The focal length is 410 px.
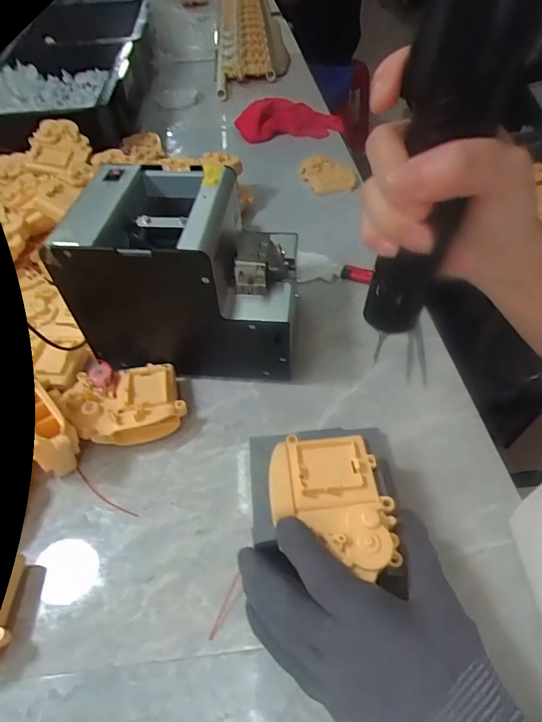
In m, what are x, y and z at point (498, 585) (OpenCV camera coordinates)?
(0.151, 0.150, 0.275)

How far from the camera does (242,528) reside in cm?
30.7

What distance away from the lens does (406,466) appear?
33.1 centimetres

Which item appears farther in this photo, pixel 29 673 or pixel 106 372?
pixel 106 372

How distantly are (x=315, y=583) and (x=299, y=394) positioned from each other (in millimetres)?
185

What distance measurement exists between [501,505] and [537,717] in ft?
0.413

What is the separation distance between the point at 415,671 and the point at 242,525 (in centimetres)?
14.5

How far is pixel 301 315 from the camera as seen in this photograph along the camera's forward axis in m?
0.445

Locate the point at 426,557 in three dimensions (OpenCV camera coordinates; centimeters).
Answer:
(9.1, 11.5, 24.2)

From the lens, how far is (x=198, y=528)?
30.8cm

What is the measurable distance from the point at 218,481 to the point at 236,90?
872mm

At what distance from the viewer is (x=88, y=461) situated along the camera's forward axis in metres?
0.345

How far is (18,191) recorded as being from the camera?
52.5 cm

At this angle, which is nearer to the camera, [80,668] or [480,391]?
[80,668]

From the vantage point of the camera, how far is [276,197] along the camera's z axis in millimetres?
604

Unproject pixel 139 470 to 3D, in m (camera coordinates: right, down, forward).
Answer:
(-0.108, 0.090, 0.339)

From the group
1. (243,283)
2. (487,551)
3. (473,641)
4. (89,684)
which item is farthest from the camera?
(243,283)

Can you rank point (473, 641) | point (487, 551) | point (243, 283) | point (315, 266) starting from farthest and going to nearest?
1. point (315, 266)
2. point (243, 283)
3. point (487, 551)
4. point (473, 641)

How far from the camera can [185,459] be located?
34.4 centimetres

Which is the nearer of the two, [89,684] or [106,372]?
[89,684]

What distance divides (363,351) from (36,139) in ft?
1.725

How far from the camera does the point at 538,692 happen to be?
0.765 feet
